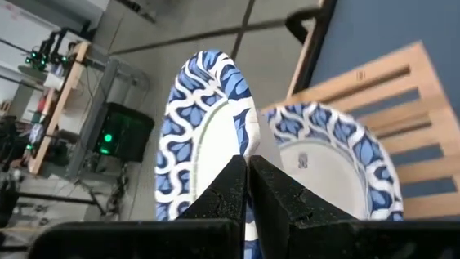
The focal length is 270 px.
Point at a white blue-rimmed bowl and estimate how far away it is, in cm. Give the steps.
Location: (323, 140)
Opposite edges: (270, 110), (402, 204)
Apparent size = sqrt((402 - 270)^2 + (204 - 110)^2) = 162 px
Physical size ≈ 14.2 cm
Depth = focal length * physical size / apparent size = 270 * 14.2 / 162 = 23.7 cm
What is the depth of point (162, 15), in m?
3.404
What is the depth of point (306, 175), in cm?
25.6
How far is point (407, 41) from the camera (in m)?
0.412
